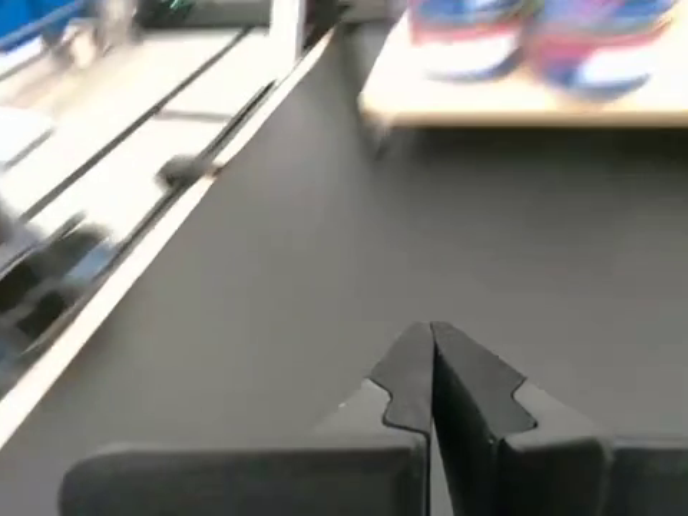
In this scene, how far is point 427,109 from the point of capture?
30.2 centimetres

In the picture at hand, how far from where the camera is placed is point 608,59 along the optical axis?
0.252 m

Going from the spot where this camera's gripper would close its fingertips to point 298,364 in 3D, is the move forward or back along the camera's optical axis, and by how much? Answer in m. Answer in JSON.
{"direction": "forward", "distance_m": 0.138}

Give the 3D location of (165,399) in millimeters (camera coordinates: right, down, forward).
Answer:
(-91, 72, 247)

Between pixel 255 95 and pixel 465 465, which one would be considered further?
pixel 255 95

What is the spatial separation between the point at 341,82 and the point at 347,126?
77mm

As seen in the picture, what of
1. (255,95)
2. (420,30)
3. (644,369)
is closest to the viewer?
(644,369)

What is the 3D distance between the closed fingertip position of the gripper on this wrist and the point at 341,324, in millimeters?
152

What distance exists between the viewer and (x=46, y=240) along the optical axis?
0.283 metres

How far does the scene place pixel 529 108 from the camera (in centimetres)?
28.4

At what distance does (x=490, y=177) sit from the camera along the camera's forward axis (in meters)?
0.315

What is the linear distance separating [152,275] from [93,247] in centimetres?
4.1

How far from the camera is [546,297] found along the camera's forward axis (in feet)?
0.791

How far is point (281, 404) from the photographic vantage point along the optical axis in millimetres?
231

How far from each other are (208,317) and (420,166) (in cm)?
17.7

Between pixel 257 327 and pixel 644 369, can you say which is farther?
pixel 257 327

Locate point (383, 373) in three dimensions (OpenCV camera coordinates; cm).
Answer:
(0.7, 1.9, 7.6)

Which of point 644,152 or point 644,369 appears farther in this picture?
point 644,152

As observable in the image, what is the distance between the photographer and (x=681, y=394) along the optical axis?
192 mm

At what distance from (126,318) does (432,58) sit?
0.823 ft

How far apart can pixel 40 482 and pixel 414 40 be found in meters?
0.319

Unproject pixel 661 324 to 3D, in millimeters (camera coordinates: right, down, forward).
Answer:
(157, 33, 216)

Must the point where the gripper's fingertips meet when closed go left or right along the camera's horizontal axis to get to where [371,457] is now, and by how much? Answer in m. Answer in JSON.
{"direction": "left", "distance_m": 0.018}

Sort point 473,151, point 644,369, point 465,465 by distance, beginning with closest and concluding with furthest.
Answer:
point 465,465
point 644,369
point 473,151

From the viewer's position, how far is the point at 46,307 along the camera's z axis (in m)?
0.279

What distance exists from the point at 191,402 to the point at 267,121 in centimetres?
26.4

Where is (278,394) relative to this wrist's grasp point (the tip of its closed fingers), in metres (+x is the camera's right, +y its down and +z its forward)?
(-0.052, 0.049, 0.127)
